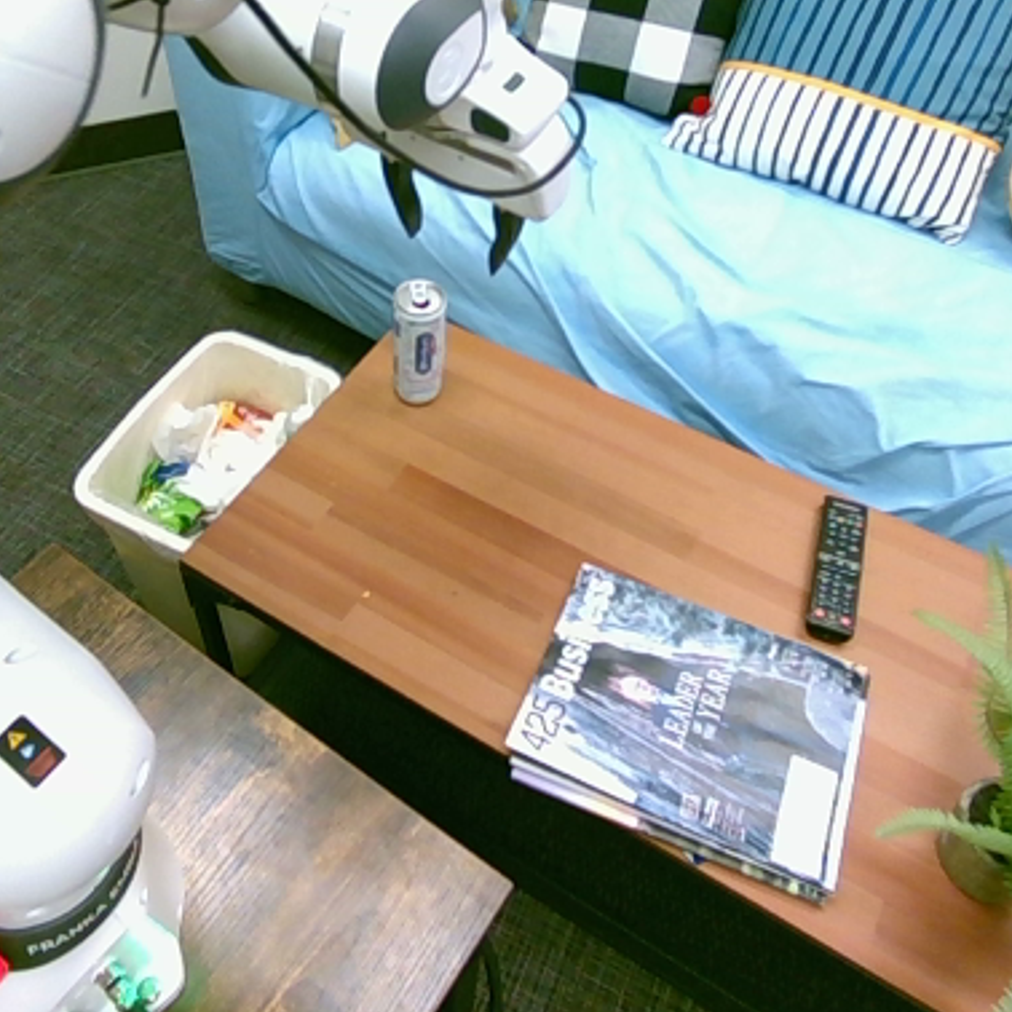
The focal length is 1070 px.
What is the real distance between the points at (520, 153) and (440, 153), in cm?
8.8
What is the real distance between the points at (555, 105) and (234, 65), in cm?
22.5
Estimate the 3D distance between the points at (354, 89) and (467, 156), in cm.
18.3
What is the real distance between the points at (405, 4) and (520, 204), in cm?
21.8
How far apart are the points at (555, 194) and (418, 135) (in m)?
0.116
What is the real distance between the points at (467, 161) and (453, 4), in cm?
18.0
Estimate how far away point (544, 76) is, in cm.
75.0
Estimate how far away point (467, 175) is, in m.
0.813
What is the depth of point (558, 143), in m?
0.761
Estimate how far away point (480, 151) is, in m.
0.788
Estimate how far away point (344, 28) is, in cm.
62.3
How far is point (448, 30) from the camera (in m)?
0.627
